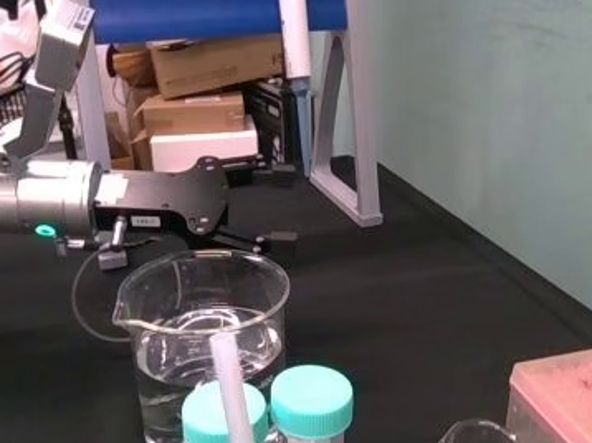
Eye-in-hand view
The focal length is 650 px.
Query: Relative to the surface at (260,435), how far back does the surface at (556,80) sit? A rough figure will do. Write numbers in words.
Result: seventy-one centimetres
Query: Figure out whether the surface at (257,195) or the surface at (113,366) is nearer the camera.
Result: the surface at (113,366)
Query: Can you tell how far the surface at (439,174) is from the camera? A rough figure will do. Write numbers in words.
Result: one hundred thirty-two centimetres
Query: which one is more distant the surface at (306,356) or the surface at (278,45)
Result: the surface at (278,45)
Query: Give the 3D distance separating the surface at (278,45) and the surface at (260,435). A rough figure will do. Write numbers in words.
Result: one hundred seventy-eight centimetres
